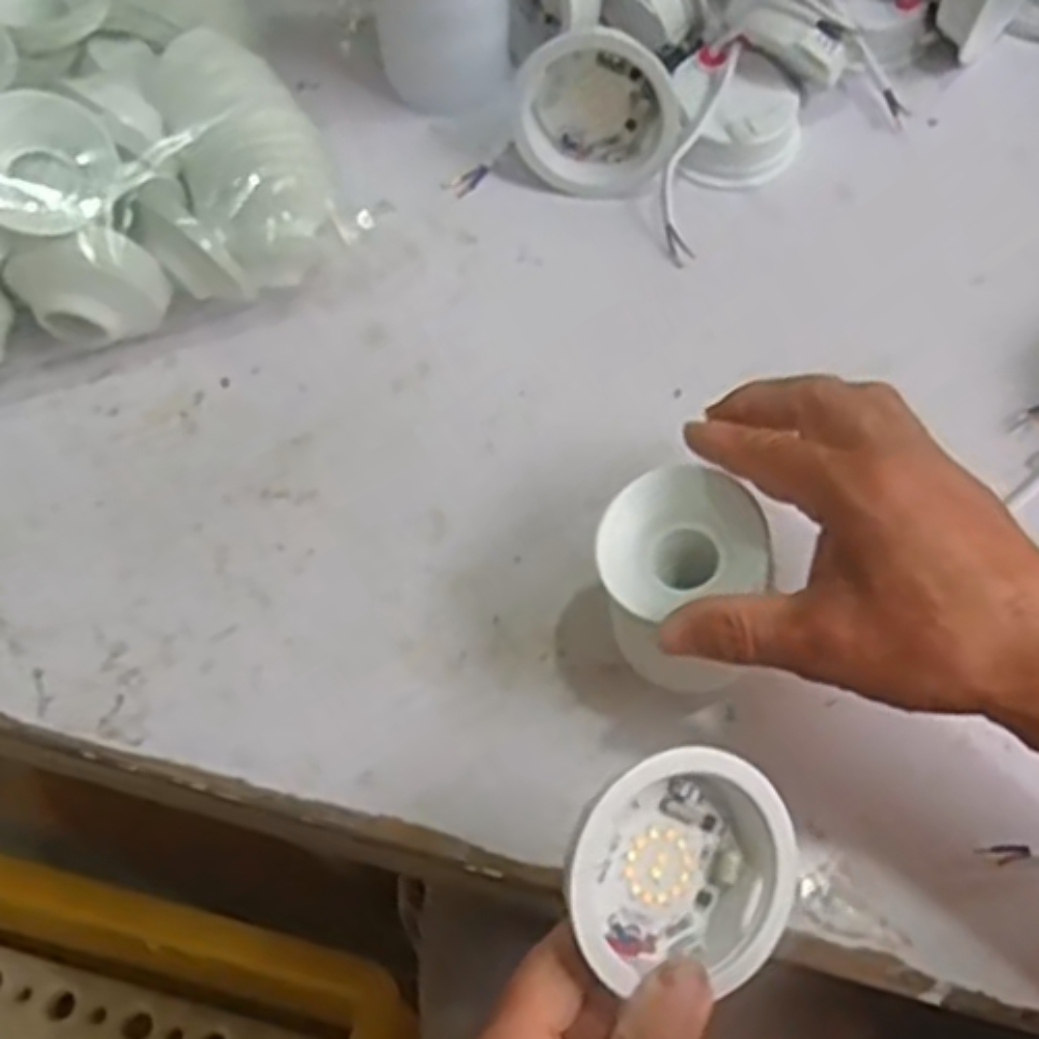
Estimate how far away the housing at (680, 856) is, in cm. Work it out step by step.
Edge pixels: (716, 748), (716, 999)
Physical size ≈ 7.5 cm
Size in pixels = 999 − 748 = 251 px
Focal length ≈ 1190 px
Distance from the camera = focal length × physical size / size in pixels = 1190 × 7.5 / 251 = 35.6 cm
